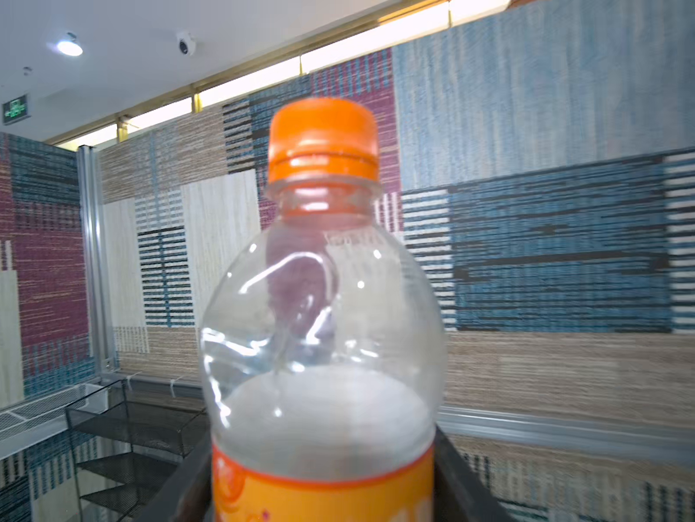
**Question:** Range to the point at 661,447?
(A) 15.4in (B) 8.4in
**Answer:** A

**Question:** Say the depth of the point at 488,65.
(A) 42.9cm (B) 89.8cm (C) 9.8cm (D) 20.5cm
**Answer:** A

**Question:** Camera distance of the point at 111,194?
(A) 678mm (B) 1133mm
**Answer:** A

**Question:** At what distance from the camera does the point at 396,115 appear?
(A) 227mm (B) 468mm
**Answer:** B

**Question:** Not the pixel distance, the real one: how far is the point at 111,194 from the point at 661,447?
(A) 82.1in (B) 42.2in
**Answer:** B

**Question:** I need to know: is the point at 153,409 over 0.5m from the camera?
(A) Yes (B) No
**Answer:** A

